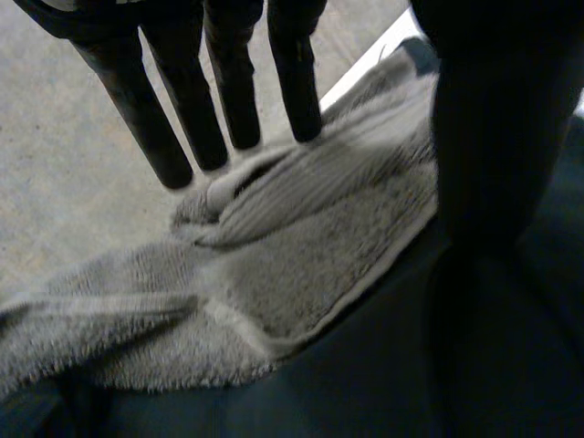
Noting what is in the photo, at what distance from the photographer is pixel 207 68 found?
1.529 feet

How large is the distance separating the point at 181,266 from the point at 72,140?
1.070ft

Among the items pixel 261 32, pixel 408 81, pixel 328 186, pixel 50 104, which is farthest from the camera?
pixel 261 32

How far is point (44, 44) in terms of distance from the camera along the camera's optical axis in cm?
40.1

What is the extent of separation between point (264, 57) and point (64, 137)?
271 millimetres

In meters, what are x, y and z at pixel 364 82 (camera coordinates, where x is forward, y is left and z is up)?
(0.230, -0.046, 0.090)

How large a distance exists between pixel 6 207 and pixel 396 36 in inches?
20.59

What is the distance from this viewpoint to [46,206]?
0.428 m

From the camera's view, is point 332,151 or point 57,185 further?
point 57,185

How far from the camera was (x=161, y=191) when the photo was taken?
47.1 cm

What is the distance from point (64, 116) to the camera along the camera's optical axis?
0.419m

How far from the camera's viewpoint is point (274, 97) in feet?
1.646

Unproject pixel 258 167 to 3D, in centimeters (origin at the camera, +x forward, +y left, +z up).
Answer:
(20.1, 1.9, 3.1)

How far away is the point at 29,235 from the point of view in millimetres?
428

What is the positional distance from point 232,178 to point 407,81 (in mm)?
123

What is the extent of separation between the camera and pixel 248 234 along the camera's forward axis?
0.190 m

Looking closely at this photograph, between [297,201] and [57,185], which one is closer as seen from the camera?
[297,201]

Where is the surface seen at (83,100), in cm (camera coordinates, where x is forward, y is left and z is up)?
(42.3, 24.9, 14.5)

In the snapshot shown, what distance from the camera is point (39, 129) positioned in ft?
1.355

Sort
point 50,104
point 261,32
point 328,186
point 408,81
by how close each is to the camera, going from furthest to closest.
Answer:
point 261,32 → point 50,104 → point 408,81 → point 328,186

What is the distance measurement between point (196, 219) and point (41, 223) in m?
0.325

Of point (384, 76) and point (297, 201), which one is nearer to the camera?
point (297, 201)

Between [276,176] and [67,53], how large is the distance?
376mm
